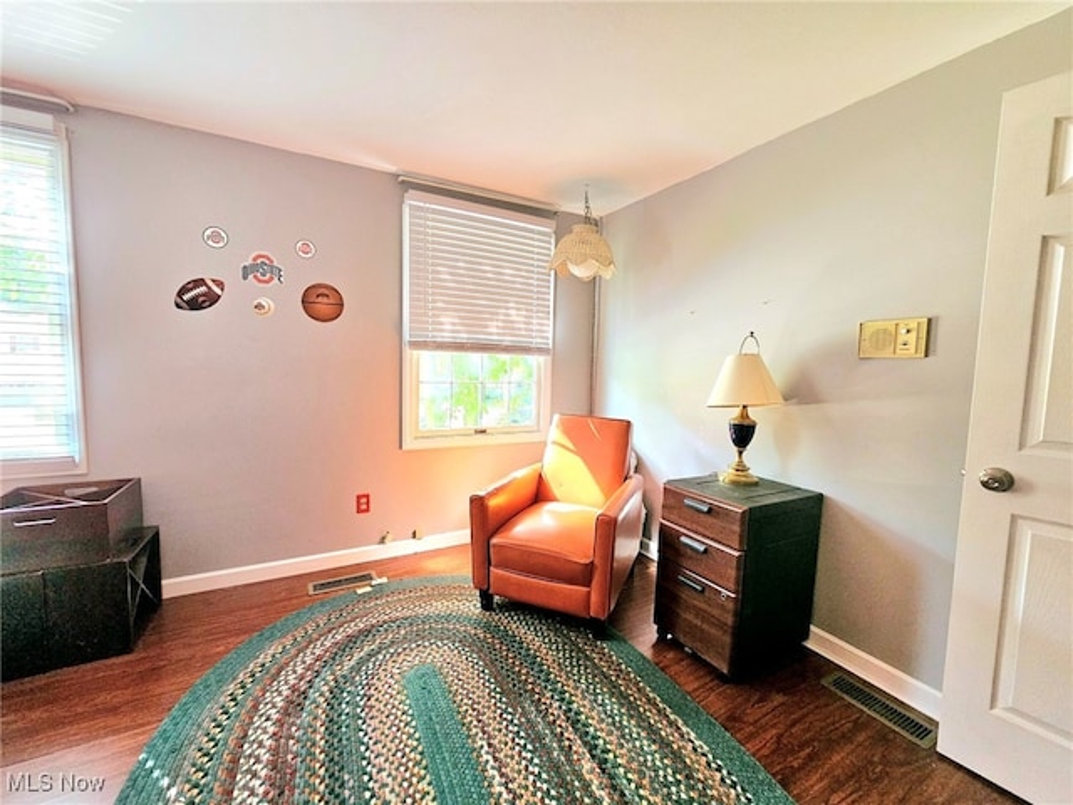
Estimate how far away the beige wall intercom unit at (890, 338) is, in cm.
170.5
